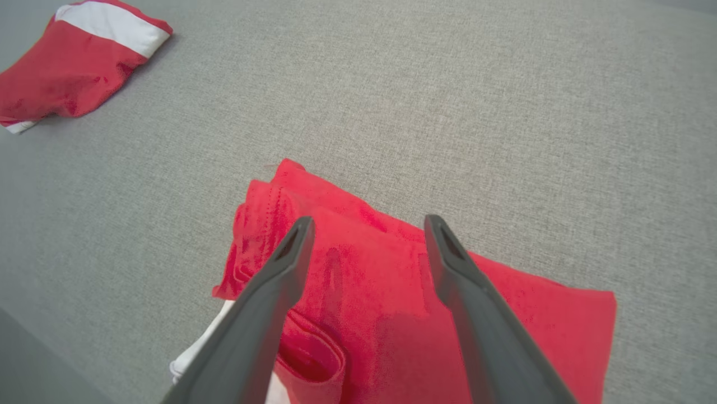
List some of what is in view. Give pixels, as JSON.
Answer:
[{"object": "red cloth", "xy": [403, 313]}]

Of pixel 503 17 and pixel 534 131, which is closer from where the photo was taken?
pixel 534 131

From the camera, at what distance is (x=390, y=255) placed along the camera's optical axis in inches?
5.85

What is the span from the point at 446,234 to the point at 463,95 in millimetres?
158

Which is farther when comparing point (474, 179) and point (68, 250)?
point (68, 250)

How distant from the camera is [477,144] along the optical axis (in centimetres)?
19.5

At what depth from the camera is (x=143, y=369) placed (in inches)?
7.83

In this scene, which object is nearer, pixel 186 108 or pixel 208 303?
pixel 208 303

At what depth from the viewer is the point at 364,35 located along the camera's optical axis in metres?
0.252

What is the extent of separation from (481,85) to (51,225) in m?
0.403

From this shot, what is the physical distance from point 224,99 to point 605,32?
333 millimetres

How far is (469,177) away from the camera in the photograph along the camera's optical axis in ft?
0.614

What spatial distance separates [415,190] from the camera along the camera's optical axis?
190 millimetres

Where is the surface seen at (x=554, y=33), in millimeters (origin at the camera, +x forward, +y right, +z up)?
(225, 165, 140)

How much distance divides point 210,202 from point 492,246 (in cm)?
20.7

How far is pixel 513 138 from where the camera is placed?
0.192 m

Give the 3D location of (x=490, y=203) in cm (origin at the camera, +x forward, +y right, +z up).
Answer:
(17.9, 8.6, -0.2)

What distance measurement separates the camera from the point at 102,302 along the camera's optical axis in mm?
217
